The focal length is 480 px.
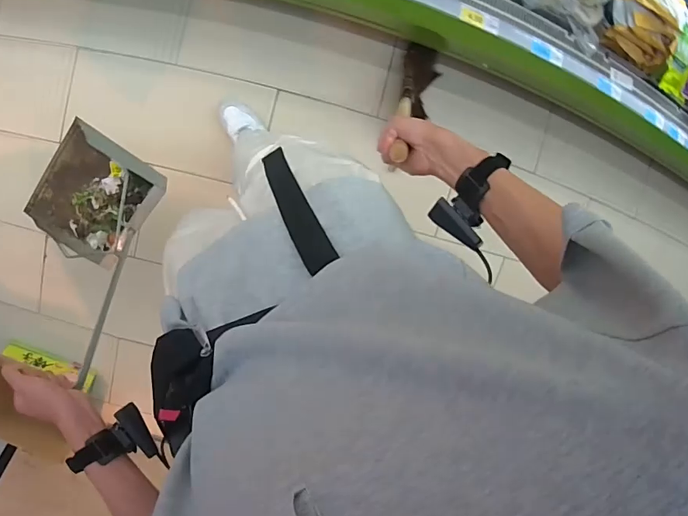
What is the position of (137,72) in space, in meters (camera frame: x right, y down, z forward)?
(-0.572, -0.537, 1.205)

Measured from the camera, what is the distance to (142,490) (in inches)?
17.09

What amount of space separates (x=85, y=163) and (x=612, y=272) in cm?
99.9

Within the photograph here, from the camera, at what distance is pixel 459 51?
1274mm

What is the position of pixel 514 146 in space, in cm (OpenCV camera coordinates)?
(58.1, -34.6, 148.9)

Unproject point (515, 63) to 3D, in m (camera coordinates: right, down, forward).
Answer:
(0.527, -0.535, 1.249)

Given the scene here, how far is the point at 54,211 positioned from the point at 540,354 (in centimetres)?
105.8

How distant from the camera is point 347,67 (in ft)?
4.271

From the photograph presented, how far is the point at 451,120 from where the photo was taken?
1430mm

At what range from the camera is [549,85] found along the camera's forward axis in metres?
1.271

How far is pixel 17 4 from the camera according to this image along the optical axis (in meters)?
1.044

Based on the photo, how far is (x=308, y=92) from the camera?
1.313 metres

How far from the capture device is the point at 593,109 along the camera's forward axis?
4.212 feet

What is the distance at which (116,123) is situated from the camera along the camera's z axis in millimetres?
1247
